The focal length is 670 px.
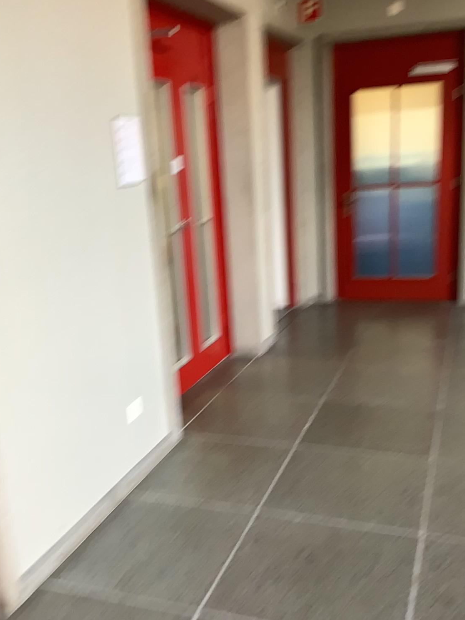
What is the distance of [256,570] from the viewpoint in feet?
8.18

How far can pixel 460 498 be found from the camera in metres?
2.92

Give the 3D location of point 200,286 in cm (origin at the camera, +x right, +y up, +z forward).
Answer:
(-23, 17, 471)

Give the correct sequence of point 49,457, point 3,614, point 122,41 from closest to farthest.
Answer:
1. point 3,614
2. point 49,457
3. point 122,41

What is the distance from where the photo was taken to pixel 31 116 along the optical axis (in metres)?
2.47

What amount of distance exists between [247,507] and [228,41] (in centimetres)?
326

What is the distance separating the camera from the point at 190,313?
455 centimetres

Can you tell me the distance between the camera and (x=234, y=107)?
4.85 m

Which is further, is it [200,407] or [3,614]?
[200,407]

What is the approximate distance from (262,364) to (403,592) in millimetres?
2710

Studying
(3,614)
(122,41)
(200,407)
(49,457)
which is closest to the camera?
(3,614)

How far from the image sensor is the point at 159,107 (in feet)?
13.2

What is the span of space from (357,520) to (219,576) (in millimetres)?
673

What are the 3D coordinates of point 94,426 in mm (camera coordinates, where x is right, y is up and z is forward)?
(-610, -514, 2919)

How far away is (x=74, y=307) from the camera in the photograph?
277 cm

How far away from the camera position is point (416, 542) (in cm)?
262

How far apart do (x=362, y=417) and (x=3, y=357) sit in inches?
88.1

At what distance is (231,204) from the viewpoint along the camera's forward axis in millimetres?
4983

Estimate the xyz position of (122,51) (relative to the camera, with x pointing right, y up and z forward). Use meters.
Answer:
(-0.51, 1.20, 3.13)

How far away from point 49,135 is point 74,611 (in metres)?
1.76

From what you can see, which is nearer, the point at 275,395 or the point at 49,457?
the point at 49,457

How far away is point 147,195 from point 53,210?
853 mm
